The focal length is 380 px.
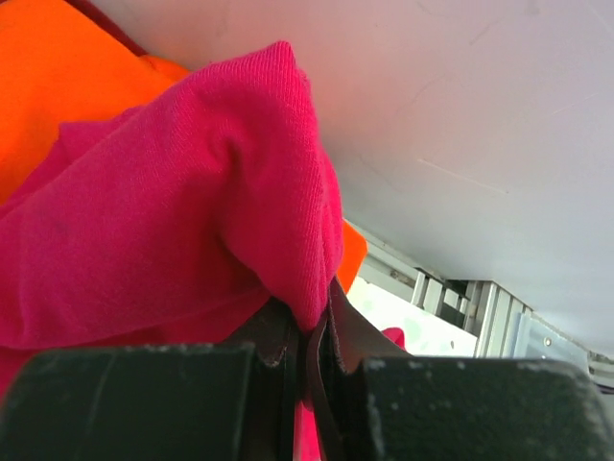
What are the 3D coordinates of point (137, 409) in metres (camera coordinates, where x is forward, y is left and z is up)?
(0.030, 0.014, -0.014)

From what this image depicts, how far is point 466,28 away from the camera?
0.133 metres

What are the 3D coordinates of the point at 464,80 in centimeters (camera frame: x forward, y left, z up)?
(15.5, -6.2, 6.5)

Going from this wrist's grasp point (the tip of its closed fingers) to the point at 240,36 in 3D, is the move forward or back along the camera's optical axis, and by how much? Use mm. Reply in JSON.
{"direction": "forward", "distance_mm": 24}

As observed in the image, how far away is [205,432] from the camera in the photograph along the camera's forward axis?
0.115ft

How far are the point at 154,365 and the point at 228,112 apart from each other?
0.077m

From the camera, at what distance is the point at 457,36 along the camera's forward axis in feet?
0.450

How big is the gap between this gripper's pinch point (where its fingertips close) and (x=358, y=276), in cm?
17.9

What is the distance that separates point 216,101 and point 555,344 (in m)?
0.510

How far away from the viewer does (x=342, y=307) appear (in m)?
0.105

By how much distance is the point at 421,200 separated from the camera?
0.268m

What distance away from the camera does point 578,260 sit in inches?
10.91

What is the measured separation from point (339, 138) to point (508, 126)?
94 millimetres

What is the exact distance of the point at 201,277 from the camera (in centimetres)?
11.9

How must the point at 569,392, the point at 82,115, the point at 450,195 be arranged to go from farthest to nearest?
the point at 450,195 → the point at 82,115 → the point at 569,392

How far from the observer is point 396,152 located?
22.1cm

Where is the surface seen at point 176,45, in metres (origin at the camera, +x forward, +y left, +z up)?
(0.195, 0.072, 0.100)

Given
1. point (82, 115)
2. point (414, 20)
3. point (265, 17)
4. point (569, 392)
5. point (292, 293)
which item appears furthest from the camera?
point (82, 115)

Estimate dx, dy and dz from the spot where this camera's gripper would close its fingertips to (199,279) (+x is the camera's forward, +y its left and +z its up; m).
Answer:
(-0.030, 0.035, 0.004)

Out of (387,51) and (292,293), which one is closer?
(292,293)

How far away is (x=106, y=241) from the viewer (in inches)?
4.23

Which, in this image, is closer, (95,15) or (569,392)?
(569,392)

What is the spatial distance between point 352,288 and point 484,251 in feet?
0.391

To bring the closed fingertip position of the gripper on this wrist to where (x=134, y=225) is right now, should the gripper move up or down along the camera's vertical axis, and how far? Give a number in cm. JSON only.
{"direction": "up", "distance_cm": 2.1}

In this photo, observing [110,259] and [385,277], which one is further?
[385,277]

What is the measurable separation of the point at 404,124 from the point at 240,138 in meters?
0.123
